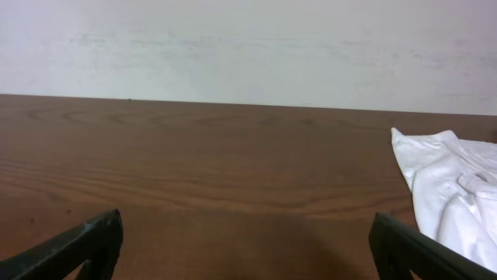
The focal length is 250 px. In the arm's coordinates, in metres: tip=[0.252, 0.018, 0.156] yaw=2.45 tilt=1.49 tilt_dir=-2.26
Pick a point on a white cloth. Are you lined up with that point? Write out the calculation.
White cloth: at (447, 164)
Spot straight below the gripper: below the image
Offset right in the image ~ 0.309 m
Offset up in the image ~ 0.260 m
Image right, in the arm's axes = (cos(yaw), sin(yaw)) = (cos(2.45), sin(2.45)) = (-0.770, 0.638)
Image up, in the arm's axes = (-sin(yaw), cos(yaw)) = (-0.638, -0.770)
Move = offset right * image right + offset up * image up = 0.309 * (-0.770, 0.638) + 0.260 * (-0.638, -0.770) = (-0.404, -0.003) m
Goal = tip + move = (0.252, 0.018) + (-0.404, -0.003) = (-0.152, 0.015) m
Length of the move = sqrt((-0.404)**2 + (-0.003)**2) = 0.404 m
Lined up (within 0.02 m)? 0.404 >= 0.02, so no
